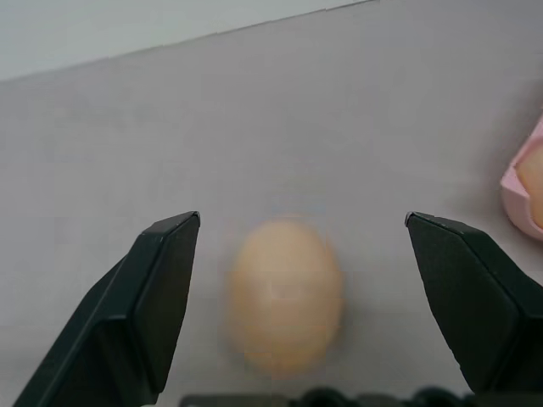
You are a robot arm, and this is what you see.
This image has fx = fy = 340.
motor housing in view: N
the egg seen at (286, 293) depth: 105 mm
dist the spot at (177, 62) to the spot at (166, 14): 56 mm
